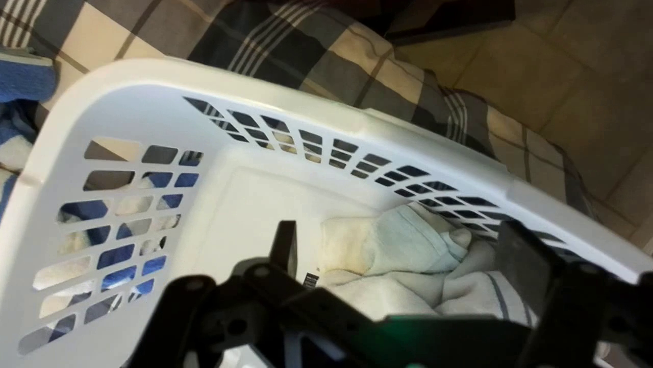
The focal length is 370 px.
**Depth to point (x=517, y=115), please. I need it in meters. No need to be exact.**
1.16m

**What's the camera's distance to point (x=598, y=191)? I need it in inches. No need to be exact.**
46in

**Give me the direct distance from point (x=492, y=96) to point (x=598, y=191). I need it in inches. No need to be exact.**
18in

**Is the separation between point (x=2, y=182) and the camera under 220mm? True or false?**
false

